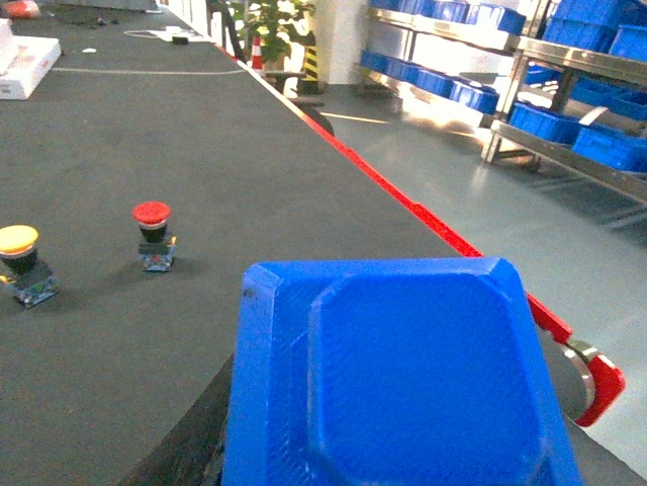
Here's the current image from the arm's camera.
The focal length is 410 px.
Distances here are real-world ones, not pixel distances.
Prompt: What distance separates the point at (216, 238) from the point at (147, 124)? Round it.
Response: It comes to 52 cm.

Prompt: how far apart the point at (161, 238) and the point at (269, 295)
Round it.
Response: About 45 cm apart.

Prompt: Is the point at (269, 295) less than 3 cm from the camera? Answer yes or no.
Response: No

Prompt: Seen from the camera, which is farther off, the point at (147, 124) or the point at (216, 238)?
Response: Looks like the point at (147, 124).

